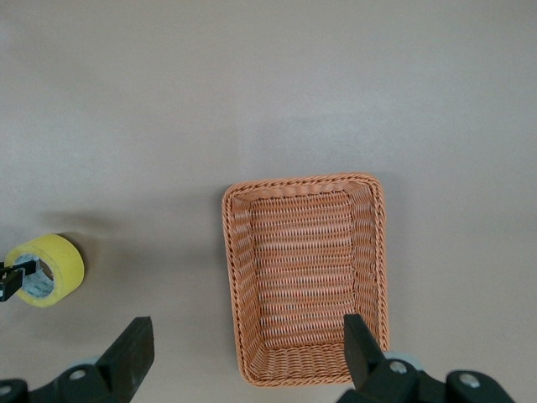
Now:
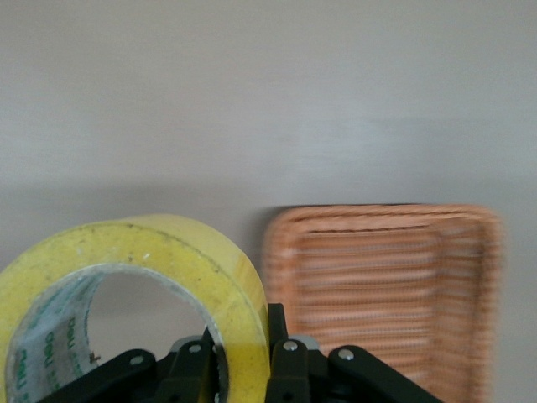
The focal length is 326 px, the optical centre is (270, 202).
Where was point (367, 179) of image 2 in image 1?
[297, 161]
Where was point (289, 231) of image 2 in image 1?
[240, 198]
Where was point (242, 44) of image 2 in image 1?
[204, 80]
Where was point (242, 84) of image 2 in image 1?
[206, 106]
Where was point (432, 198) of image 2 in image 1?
[346, 171]
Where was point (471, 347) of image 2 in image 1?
[373, 272]
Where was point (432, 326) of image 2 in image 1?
[354, 262]
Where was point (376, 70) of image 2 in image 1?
[295, 86]
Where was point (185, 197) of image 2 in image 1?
[177, 181]
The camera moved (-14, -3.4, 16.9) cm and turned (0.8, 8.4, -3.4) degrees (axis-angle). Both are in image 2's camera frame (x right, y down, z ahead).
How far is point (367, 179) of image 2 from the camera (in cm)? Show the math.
Same point in image 1: (297, 161)
Lens distortion: small
Without the rotation = (297, 161) rotated by (-0.8, -8.4, 3.4) degrees = (251, 166)
Disparity in x = 251 - 367 = -116 px
Pixels from centre = 251 - 270 = -19 px
Depth = (focal length * move right - pixels from centre * move ahead) / disparity = (326 * (-14) - (-19) * 16.9) / (-116) = (-4564 - (-321.1)) / (-116) = -4242.9 / (-116) = 36.6 cm
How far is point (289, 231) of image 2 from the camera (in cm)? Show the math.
Same point in image 1: (240, 198)
Lens distortion: small
Without the rotation = (240, 198) rotated by (-0.8, -8.4, 3.4) degrees = (191, 199)
Disparity in x = 191 - 289 = -98 px
Pixels from centre = 191 - 270 = -79 px
Depth = (focal length * move right - pixels from centre * move ahead) / disparity = (326 * (-14) - (-79) * 16.9) / (-98) = (-4564 - (-1335.1)) / (-98) = -3228.9 / (-98) = 32.9 cm
